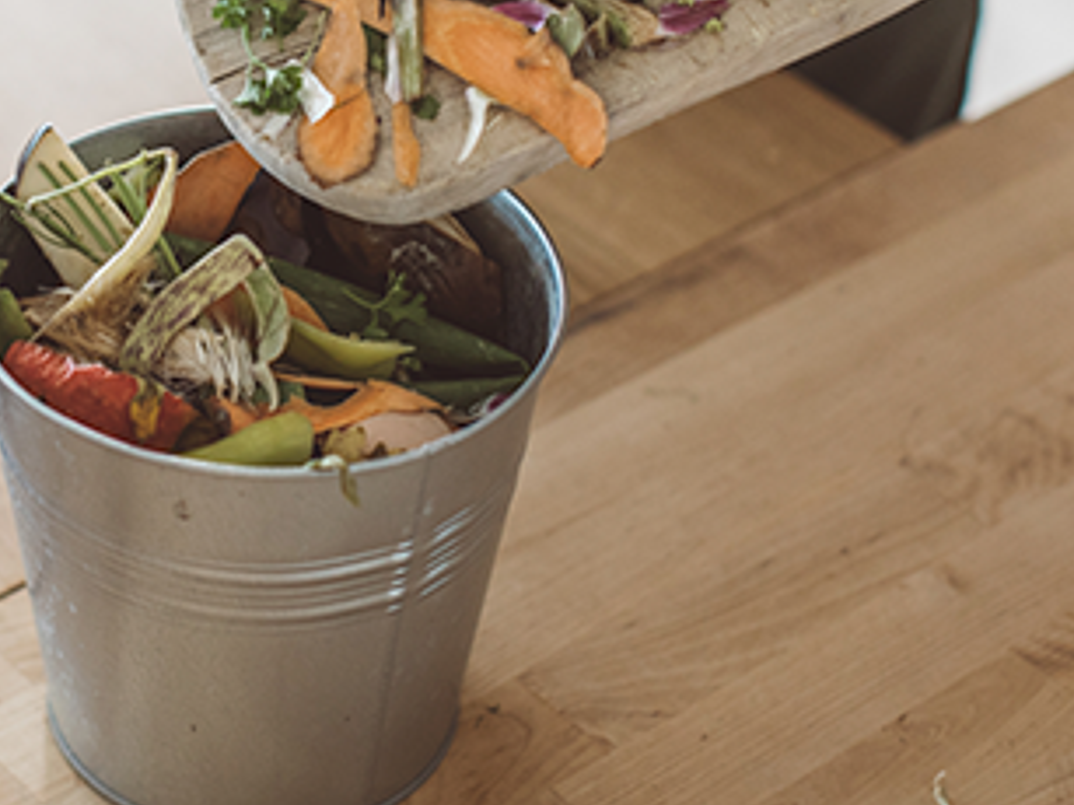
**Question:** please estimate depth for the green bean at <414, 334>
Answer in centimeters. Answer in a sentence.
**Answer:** Looking through the camera, the green bean at <414, 334> is about 80.1 centimeters away.

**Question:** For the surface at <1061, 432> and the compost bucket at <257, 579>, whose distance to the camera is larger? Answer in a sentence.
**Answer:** Between the compost bucket at <257, 579> and the surface at <1061, 432>, the one that lies farther from the camera is the surface at <1061, 432>.

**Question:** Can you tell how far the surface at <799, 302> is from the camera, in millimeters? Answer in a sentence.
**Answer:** The range from the camera to the surface at <799, 302> is 1008 millimeters.

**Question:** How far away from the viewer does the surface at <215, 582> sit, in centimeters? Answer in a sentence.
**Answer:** From the viewpoint of this photo, the surface at <215, 582> is 73.4 centimeters away.

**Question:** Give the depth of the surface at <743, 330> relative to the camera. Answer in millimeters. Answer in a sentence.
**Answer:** From the lens, the surface at <743, 330> is about 996 millimeters away.

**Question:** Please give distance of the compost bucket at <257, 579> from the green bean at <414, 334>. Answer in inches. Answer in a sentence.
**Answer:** The direct distance between the compost bucket at <257, 579> and the green bean at <414, 334> works out to 4.0 inches.

